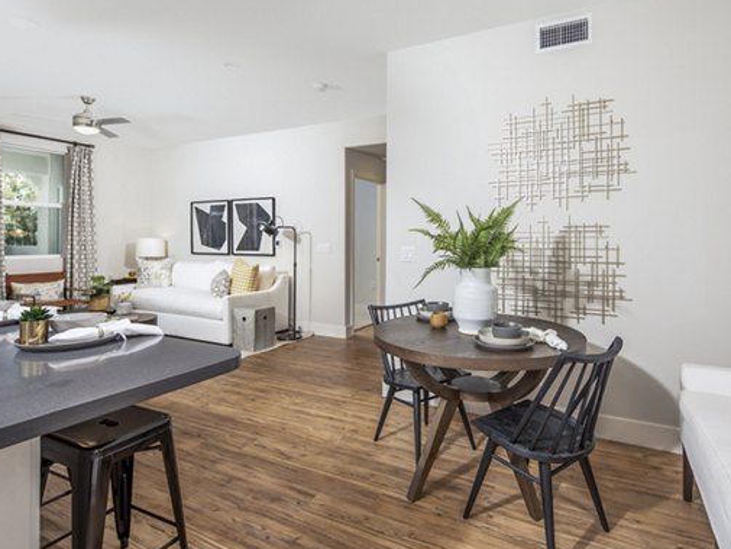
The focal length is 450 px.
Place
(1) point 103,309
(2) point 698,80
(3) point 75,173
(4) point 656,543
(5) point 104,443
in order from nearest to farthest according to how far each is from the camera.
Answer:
(5) point 104,443 → (4) point 656,543 → (2) point 698,80 → (1) point 103,309 → (3) point 75,173

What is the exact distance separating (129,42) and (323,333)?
3598 mm

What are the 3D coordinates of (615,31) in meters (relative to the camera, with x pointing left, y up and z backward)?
(-1.46, 1.42, -2.51)

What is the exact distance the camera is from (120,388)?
41.2 inches

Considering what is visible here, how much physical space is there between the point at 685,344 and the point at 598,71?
1.65m

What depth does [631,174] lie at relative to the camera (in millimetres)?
2488

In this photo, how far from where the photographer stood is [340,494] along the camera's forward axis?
2.09m

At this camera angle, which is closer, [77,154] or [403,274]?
[403,274]

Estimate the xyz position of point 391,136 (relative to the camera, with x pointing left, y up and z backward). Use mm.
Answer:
(-199, 1021, -3301)

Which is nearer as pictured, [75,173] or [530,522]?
[530,522]

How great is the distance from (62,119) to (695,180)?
248 inches

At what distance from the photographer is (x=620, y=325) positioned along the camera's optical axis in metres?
2.55

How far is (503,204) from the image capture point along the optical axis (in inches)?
113

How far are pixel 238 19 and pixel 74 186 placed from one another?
4539 mm

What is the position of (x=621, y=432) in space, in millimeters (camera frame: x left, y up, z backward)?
(-1525, -938, -2570)

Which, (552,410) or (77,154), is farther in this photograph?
(77,154)

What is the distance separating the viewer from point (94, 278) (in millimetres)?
4678

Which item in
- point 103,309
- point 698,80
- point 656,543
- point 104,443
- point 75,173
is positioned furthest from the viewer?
point 75,173

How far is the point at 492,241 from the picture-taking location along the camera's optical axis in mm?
2133

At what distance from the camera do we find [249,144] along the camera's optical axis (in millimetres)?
6183

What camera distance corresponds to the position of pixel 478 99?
295 centimetres

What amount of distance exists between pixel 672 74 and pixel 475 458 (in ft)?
7.81

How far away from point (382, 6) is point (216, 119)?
10.7 ft
